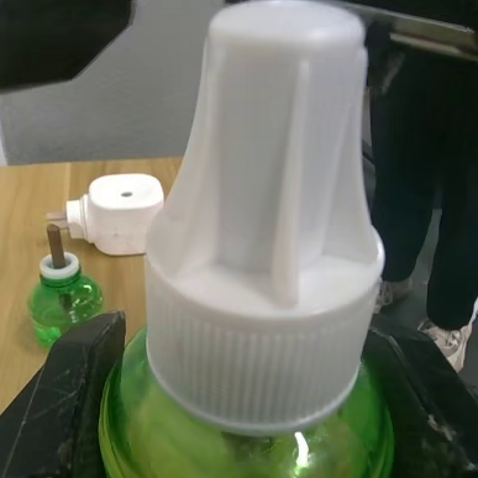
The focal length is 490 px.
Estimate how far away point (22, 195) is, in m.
0.440
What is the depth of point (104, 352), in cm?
7.5
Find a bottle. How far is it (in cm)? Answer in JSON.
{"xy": [245, 445], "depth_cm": 6.0}
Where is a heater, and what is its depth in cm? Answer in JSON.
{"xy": [114, 213], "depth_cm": 35.0}
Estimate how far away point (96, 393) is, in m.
0.069
